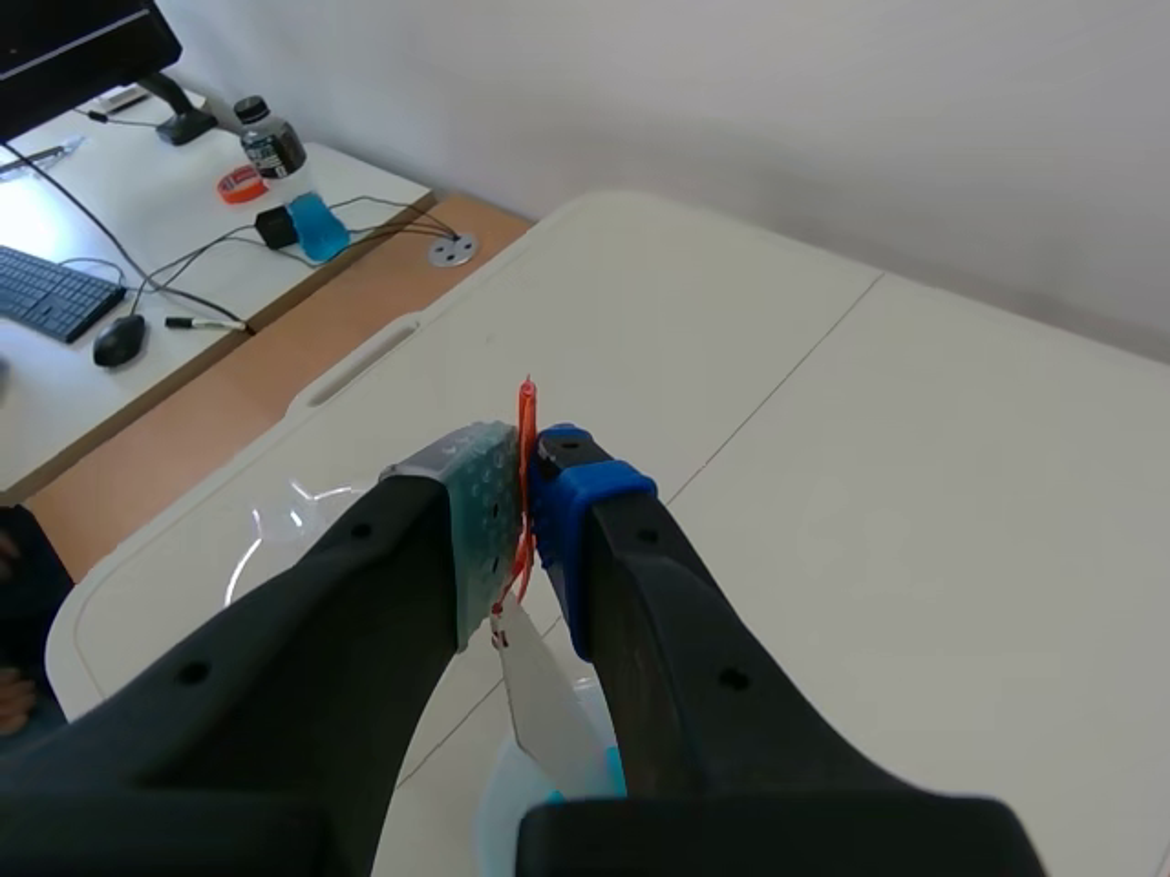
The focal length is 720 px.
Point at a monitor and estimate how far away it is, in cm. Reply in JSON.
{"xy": [66, 50], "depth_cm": 111.0}
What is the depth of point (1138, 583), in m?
0.34
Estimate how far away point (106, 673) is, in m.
0.41
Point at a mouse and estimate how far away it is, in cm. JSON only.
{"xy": [119, 342], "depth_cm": 96.7}
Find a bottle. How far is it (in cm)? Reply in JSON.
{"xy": [269, 141], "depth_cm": 90.1}
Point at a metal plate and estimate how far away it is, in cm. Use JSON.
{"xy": [445, 254], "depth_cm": 100.2}
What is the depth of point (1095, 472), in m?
0.38
